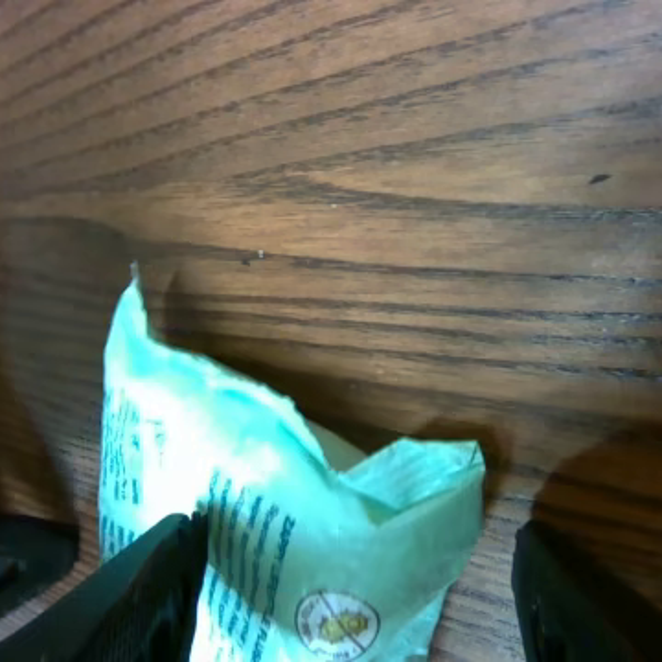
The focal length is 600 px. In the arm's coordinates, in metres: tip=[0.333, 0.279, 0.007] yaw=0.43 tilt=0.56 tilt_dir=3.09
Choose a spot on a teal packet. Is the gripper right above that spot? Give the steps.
Teal packet: at (344, 526)
Going straight down, the gripper lands at: (361, 547)
Error right in the picture ≈ 0.001 m
Error up in the picture ≈ 0.007 m
Picture right, in the arm's axes = (cos(yaw), sin(yaw)) = (cos(0.43), sin(0.43)) = (0.909, 0.417)
Picture up, in the arm's axes = (-sin(yaw), cos(yaw)) = (-0.417, 0.909)
Move = error right · picture right + error up · picture up = 0.001 · (0.909, 0.417) + 0.007 · (-0.417, 0.909) = (-0.002, 0.007) m
Goal = tip + move = (0.333, 0.279) + (-0.002, 0.007) = (0.331, 0.286) m
Length of the move = √((-0.002)² + 0.007²) = 0.007 m
Lined up (within 0.02 m)? 0.007 < 0.02, so yes
